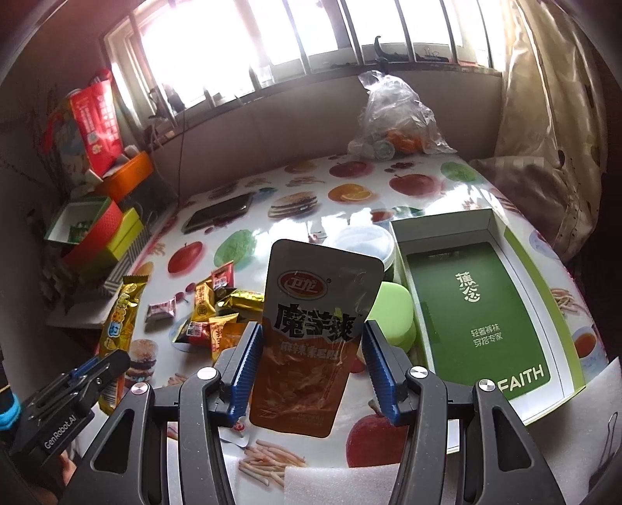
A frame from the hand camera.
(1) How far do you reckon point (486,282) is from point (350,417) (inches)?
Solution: 7.7 inches
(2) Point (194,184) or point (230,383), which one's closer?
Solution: point (230,383)
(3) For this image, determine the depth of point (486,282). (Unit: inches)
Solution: 8.2 inches
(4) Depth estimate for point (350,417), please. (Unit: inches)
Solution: 6.6 inches
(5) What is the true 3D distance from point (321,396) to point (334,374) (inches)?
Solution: 0.7 inches
